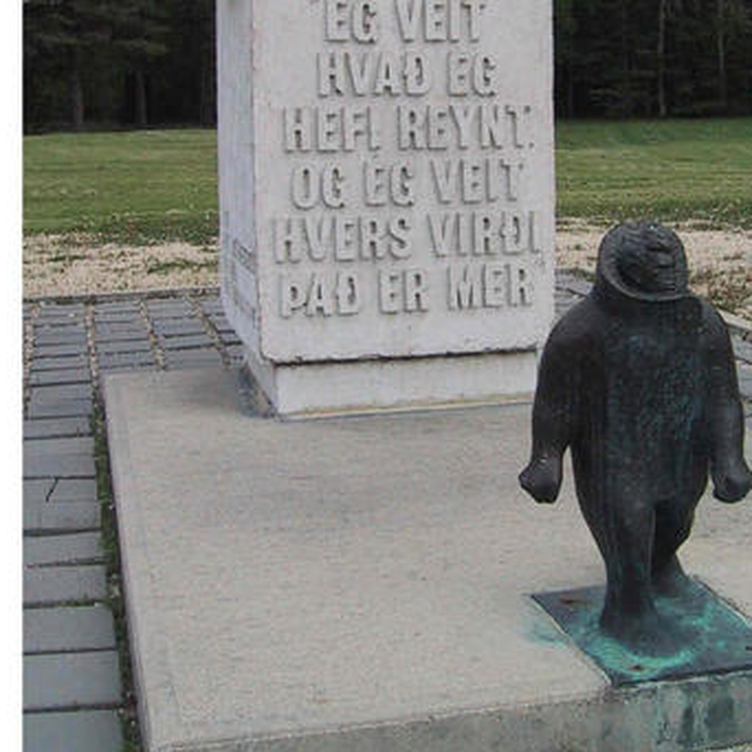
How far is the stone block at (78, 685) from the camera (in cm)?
367.4
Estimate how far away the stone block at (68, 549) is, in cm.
466.0
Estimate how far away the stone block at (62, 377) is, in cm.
738.5
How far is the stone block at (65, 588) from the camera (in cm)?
435.5
